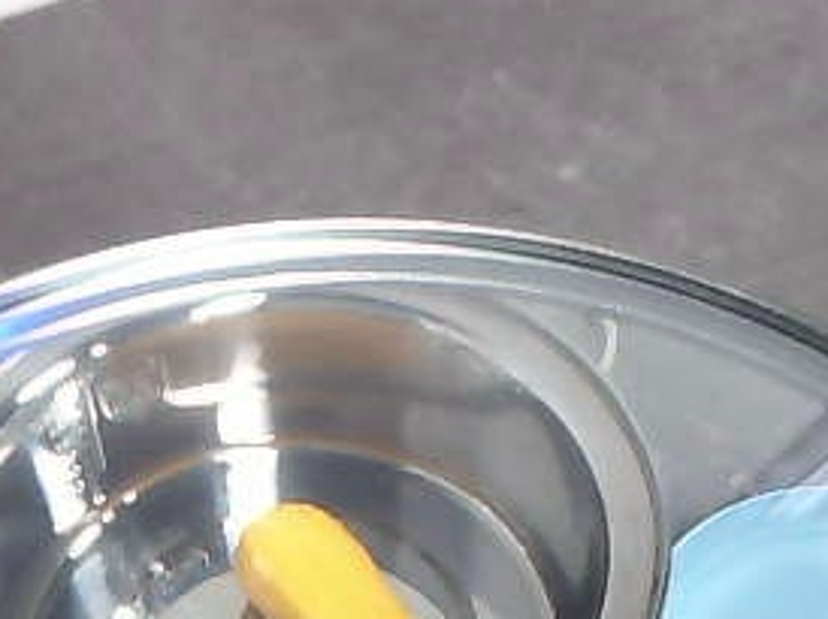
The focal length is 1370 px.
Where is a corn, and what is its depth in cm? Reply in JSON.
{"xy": [312, 575], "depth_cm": 47.0}
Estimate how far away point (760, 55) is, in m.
0.792
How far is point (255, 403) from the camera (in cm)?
46.4
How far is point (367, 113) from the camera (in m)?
0.754
